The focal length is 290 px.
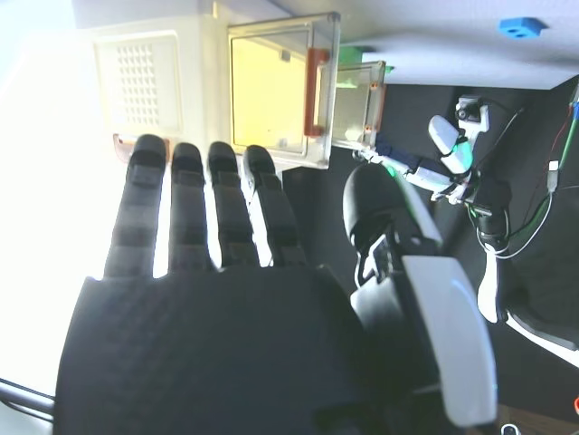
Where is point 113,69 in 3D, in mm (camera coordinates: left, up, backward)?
(161, 149, -251)

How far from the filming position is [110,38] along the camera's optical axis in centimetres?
24.1

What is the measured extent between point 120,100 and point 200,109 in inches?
3.59

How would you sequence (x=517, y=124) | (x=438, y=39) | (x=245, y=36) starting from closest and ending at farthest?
1. (x=245, y=36)
2. (x=438, y=39)
3. (x=517, y=124)

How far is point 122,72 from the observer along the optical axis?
0.249 metres

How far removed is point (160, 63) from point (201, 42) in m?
0.044

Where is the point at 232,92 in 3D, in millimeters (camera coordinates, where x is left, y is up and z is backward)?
(50, 119, -243)

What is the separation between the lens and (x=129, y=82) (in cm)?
25.0

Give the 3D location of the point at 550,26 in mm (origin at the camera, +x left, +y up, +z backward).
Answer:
(-248, 198, -254)

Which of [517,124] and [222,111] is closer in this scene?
[222,111]

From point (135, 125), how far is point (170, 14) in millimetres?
99

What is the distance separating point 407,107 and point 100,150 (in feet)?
2.655

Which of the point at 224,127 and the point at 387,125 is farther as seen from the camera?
the point at 387,125

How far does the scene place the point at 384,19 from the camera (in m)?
0.290

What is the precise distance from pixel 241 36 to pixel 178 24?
4.8 centimetres

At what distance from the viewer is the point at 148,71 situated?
238 millimetres

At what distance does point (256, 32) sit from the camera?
213 mm

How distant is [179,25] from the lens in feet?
0.701

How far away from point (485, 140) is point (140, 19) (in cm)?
87.4

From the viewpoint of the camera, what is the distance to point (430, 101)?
0.793m

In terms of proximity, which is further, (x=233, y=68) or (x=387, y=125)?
(x=387, y=125)

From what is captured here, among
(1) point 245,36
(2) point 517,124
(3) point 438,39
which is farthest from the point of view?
(2) point 517,124

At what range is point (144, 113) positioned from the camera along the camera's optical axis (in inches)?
10.04
